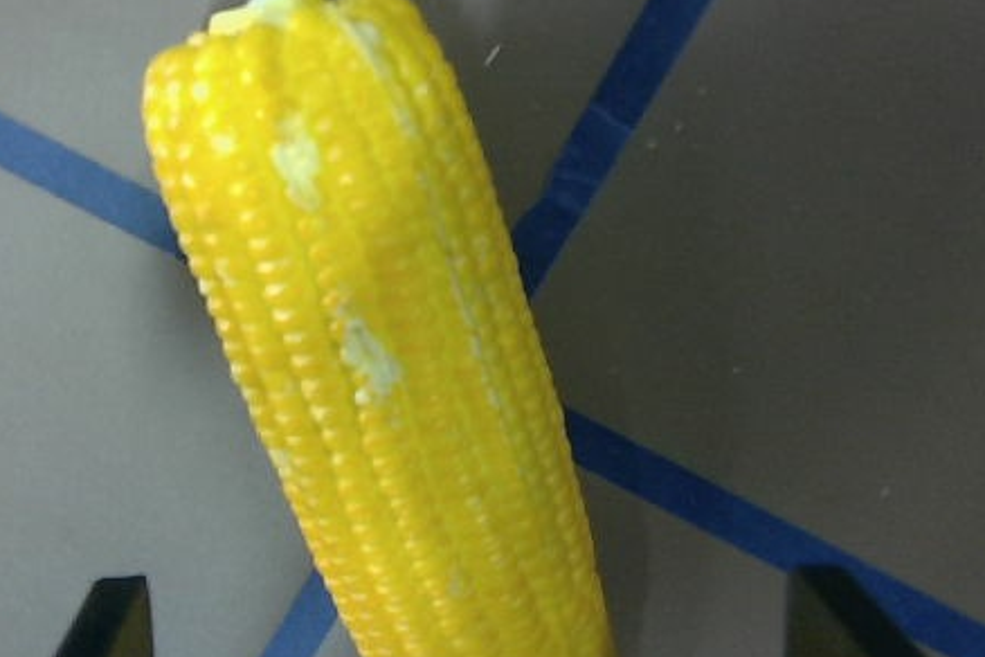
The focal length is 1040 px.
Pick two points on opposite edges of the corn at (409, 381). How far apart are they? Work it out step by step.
True span ≈ 4.8 cm
Opposite edges: (262, 438), (536, 334)
Apparent span = √((536 − 262)² + (438 − 334)²) = 293 px
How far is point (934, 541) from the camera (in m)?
0.211
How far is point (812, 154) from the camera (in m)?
0.193
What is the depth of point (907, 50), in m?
0.188
